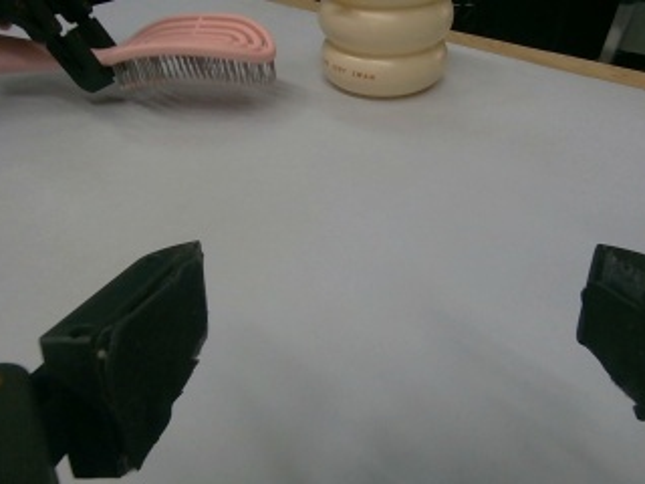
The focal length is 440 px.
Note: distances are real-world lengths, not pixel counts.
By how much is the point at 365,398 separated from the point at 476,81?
0.296 m

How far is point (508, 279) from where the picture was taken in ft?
0.647

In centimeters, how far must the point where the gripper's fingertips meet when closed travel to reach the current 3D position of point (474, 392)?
7.8

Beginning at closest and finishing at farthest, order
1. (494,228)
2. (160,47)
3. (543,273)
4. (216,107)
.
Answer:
(543,273) → (494,228) → (160,47) → (216,107)

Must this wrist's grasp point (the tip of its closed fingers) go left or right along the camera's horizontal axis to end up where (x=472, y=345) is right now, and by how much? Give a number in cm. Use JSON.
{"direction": "right", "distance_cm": 4.5}

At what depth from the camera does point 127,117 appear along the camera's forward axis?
33.1cm

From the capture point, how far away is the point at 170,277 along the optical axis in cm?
7.7

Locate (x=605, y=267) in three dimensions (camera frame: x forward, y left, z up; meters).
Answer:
(0.080, -0.054, -0.005)

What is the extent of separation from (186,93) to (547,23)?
1558mm

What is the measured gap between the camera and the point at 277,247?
0.221 m

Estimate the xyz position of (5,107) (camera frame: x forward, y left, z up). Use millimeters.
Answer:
(352, 246, 104)

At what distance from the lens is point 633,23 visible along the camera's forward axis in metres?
1.332

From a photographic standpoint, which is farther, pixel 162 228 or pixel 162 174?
pixel 162 174

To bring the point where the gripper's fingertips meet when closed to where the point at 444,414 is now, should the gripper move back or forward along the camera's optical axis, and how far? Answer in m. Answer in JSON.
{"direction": "forward", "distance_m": 0.041}

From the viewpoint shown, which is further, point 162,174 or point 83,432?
point 162,174

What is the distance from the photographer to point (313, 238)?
8.81 inches

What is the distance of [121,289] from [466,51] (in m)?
0.419

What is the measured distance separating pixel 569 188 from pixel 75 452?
0.852 feet

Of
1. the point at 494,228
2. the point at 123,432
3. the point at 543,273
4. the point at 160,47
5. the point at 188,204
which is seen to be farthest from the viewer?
the point at 160,47

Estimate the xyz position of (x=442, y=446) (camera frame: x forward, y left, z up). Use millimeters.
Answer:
(145, -40, -69)

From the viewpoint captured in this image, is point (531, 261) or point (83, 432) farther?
point (531, 261)

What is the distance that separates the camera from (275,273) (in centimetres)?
20.8

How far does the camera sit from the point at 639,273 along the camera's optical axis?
2.82 inches

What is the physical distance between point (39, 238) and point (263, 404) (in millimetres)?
157

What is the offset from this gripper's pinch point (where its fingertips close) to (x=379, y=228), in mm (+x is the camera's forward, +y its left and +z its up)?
(115, -15, 15)

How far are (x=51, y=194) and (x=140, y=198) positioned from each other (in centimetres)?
5.4

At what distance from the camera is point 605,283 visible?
0.262 ft
